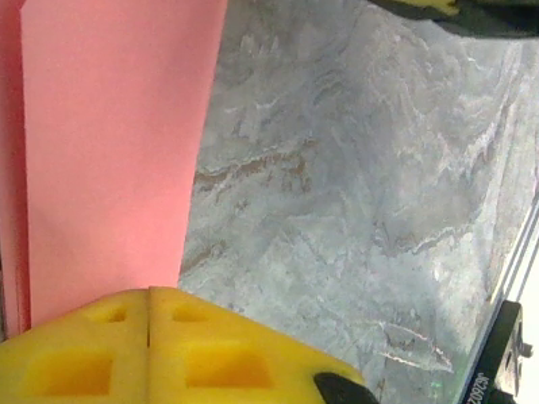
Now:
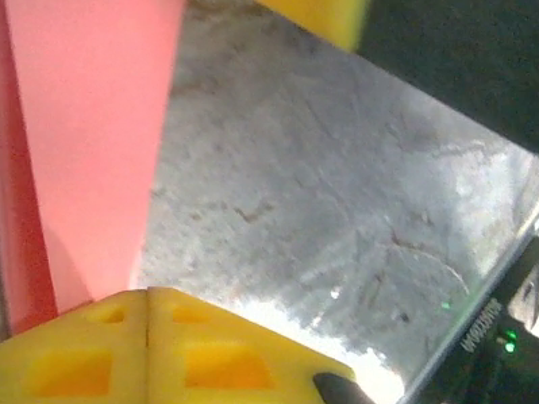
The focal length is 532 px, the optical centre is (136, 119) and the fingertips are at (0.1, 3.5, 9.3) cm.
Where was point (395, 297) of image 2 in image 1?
[396, 400]
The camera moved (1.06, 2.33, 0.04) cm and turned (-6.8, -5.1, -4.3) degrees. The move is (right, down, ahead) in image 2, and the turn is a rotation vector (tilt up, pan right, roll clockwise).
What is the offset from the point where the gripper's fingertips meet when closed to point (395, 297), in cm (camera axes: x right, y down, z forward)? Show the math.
Same point in image 1: (396, 400)
Lens distortion: small
With the camera's turn undone = (396, 400) rotated by (6.8, 5.1, 4.3) degrees = (421, 354)
Parallax in y = 354 - 297 = 57 px
Pixels from centre = 354 - 119 = 235 px
Depth = (focal length * move down - pixels from centre * move ahead) / parallax = (532 * 2.33 - 235 * 0.04) / 57 = (1239.56 - 9.4) / 57 = 1230.16 / 57 = 21.6 cm
Right of the camera = (x - centre x) * depth / focal length = (395 - 136) * 21.6 / 532 = 10.5 cm
Down from the camera = (y - centre y) * depth / focal length = (297 - 119) * 21.6 / 532 = 7.2 cm
From the fingertips = (right, down, depth) - fingertips = (10.5, 7.2, 21.6) - (0.1, 3.5, 9.3) = (10.4, 3.7, 12.3) cm
Between the fingers? no
